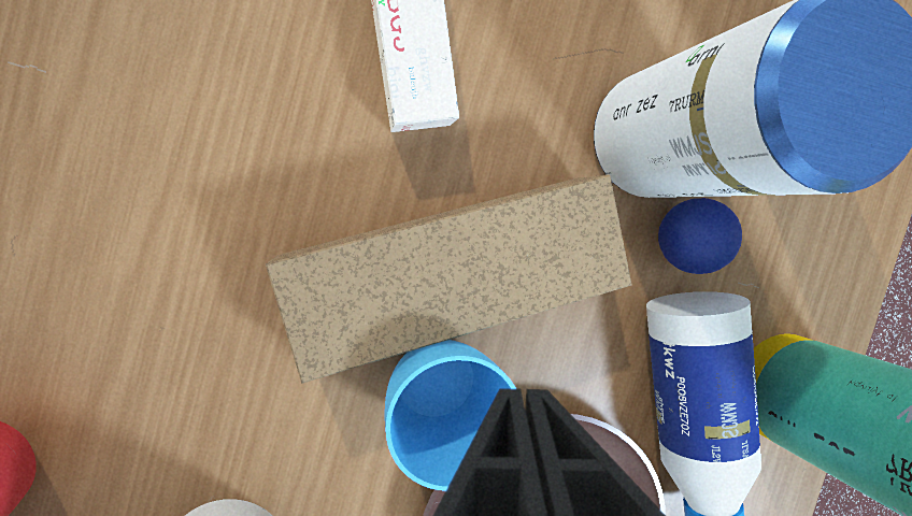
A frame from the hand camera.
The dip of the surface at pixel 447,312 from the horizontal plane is 0 degrees.
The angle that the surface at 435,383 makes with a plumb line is 90 degrees.
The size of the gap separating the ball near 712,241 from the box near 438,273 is 0.032 meters.
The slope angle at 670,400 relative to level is 74 degrees.
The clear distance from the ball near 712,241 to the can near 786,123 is 0.004 meters.
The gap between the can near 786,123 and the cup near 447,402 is 0.111 meters.
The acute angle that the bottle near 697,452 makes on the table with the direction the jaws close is 81 degrees.
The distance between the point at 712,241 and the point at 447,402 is 0.155 meters.
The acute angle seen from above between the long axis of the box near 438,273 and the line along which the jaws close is 15 degrees.
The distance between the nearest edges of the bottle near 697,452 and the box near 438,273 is 0.027 meters.
